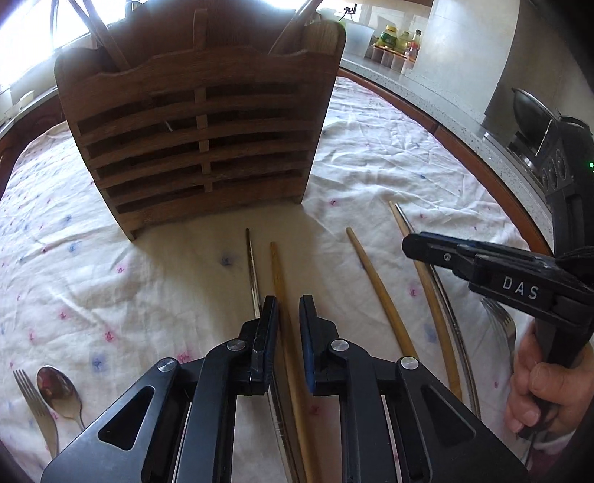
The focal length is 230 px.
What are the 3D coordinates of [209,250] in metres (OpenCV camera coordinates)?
(-0.050, 0.004, 0.144)

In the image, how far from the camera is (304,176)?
0.530 ft

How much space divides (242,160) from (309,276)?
0.273ft

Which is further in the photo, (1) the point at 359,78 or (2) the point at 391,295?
(1) the point at 359,78

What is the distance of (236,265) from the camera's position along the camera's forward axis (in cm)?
14.1

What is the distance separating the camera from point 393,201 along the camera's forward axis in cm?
20.1

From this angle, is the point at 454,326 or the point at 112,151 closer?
the point at 112,151

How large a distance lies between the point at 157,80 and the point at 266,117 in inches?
2.49

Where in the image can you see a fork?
[34, 405]

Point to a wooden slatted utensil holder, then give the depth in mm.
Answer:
[200, 122], 99 mm

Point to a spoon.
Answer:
(58, 390)

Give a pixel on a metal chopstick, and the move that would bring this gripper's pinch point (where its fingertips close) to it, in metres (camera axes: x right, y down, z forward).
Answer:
[252, 268], offset (-0.020, -0.020, 0.011)

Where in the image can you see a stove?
[530,122]

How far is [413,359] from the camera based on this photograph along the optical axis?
0.217ft

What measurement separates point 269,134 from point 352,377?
129 millimetres

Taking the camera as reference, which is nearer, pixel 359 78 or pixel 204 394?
pixel 204 394

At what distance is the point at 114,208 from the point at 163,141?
5.7 centimetres

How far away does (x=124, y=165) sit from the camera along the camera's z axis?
99 mm

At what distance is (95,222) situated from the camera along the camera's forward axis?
141 millimetres

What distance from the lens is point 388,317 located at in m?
0.133

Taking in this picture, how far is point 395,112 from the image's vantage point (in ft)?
1.224

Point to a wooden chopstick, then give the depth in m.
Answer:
(278, 275), 0.141 m

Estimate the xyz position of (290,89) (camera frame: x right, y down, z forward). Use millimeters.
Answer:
(3, -82, 102)
